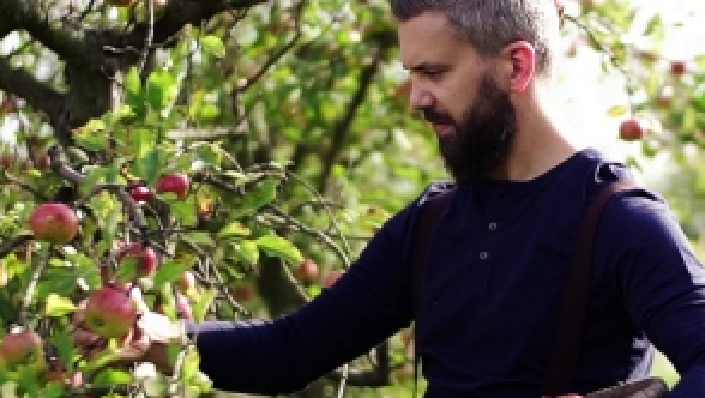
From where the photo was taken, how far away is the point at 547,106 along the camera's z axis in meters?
2.40

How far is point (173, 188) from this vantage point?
2344mm

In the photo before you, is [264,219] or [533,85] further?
[264,219]

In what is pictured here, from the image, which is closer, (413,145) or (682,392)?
(682,392)

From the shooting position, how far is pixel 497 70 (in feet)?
7.73

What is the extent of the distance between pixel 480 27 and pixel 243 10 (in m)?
1.18

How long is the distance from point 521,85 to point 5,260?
708 mm

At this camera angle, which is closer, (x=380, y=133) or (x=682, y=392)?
(x=682, y=392)

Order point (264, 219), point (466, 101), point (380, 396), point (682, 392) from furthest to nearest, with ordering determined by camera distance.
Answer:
1. point (380, 396)
2. point (264, 219)
3. point (466, 101)
4. point (682, 392)

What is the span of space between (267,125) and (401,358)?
0.95 m

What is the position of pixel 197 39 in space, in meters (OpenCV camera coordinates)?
(-0.26, -0.27, 3.04)

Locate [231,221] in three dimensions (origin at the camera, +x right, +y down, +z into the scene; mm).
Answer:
(-158, 30, 2328)

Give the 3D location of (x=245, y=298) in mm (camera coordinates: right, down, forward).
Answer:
(-283, 265, 4738)

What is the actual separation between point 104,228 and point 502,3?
2.03ft

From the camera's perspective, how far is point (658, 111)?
4768mm

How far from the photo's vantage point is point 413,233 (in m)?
2.52

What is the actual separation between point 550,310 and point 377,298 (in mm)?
401

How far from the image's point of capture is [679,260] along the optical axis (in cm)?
209

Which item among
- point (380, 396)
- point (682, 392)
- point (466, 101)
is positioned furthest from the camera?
point (380, 396)

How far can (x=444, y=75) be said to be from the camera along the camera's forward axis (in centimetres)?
237

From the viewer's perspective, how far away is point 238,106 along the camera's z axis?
4.10 m

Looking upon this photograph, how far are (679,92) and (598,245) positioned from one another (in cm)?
271

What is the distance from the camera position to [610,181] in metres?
2.27
